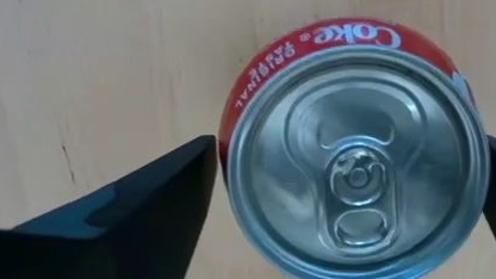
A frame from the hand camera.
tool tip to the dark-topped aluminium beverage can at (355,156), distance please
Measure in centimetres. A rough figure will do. 2
